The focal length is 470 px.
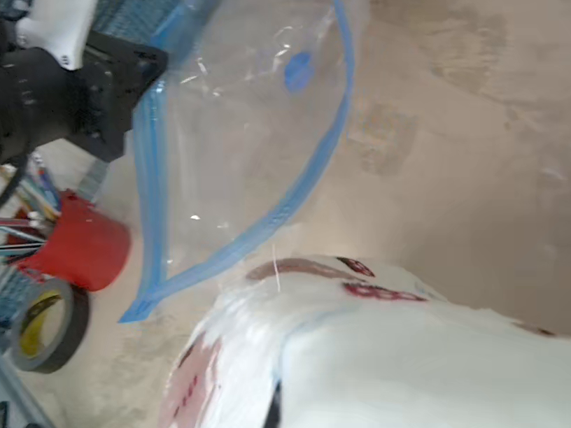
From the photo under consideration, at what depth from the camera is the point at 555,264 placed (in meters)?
0.405

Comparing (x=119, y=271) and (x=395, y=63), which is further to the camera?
(x=119, y=271)

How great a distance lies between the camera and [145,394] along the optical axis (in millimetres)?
565

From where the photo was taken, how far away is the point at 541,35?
1.579 ft

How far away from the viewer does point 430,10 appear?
1.857ft

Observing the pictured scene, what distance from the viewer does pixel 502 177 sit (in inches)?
17.83

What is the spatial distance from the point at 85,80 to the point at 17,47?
0.044 meters

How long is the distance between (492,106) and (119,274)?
50.5 centimetres

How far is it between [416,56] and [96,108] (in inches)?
15.42

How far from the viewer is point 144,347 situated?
1.937 feet

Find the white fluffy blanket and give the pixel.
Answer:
(513,419)

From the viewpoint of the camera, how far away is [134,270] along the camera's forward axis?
0.647m

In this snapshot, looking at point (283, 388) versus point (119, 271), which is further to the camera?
point (119, 271)

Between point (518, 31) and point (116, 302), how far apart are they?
0.578m

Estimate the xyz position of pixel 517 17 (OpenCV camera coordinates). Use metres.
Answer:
(0.265, -0.210, 0.503)

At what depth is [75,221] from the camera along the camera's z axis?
1.952ft

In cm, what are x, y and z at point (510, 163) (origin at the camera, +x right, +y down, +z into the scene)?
(22.1, -4.8, 45.3)

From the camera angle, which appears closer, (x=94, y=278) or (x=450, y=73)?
(x=450, y=73)
